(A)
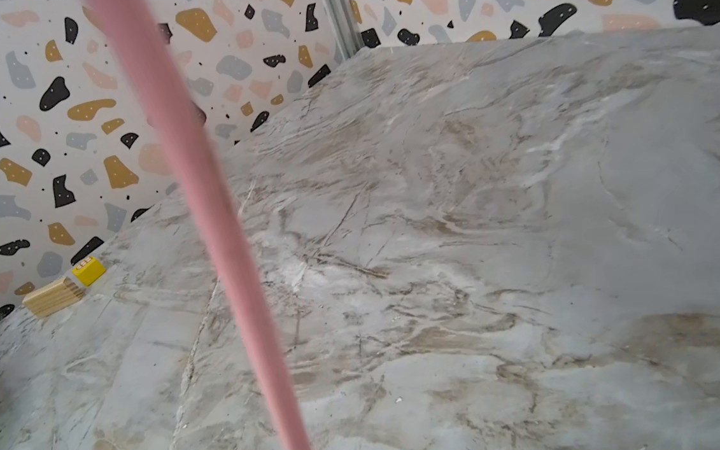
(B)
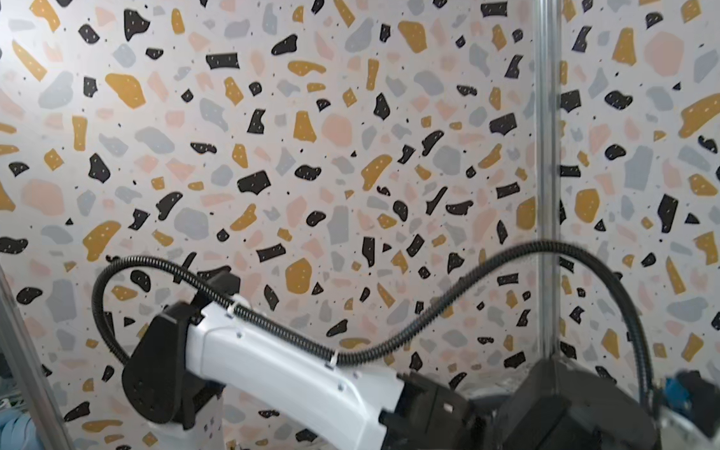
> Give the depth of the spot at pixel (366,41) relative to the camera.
about 78.6 cm
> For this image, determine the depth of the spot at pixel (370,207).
about 84.0 cm
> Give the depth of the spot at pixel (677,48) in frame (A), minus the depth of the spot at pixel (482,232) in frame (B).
-50.3 cm
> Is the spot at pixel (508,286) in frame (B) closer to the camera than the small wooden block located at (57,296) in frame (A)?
no
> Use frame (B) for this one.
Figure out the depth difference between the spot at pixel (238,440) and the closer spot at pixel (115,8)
about 17.8 cm
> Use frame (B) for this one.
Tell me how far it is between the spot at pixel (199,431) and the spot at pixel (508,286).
about 77.1 cm
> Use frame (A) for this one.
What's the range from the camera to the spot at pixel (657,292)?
about 24.8 cm
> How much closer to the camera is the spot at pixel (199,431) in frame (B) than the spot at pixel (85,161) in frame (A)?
25.2 cm
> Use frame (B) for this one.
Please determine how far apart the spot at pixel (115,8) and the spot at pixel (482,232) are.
about 76.1 cm
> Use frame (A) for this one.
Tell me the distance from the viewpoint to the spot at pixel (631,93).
about 39.7 cm
